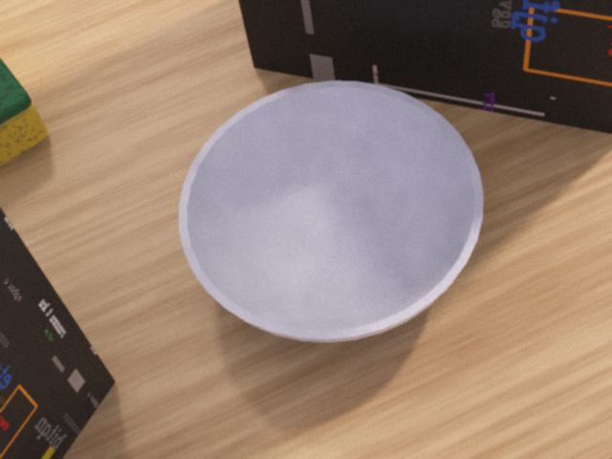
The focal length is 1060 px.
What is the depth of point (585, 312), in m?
0.372
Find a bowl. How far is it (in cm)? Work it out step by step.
Pixel: (331, 210)
Endpoints: (179, 211), (482, 211)
Size in the image = 482 - 179 = 303 px
Real size: about 10.6 cm
Depth = focal length * real size / size in the image = 1060 * 10.6 / 303 = 37.1 cm
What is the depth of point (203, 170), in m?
0.387
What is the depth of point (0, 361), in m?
0.307
